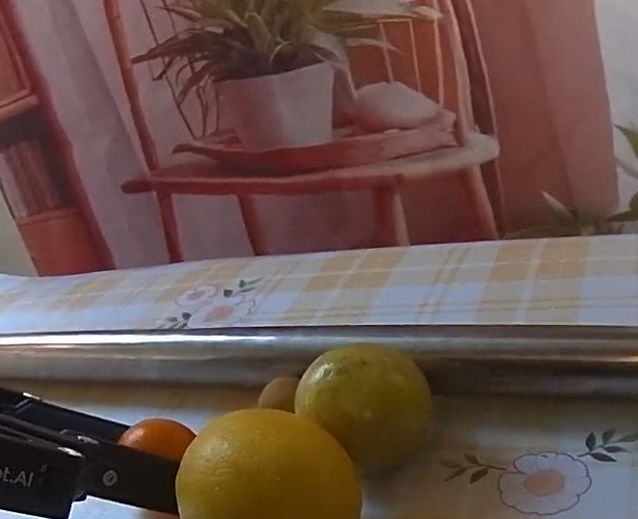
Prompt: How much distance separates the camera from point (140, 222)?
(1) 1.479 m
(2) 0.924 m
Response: 2

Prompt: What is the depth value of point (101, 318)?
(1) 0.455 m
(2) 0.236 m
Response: 1

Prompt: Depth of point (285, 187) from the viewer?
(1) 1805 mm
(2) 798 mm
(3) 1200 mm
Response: 2

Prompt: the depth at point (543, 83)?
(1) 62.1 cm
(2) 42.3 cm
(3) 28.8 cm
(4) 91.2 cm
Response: 1

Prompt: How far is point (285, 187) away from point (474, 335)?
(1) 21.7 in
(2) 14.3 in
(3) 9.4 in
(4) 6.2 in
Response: 1

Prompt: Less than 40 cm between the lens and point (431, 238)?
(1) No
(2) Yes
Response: 1

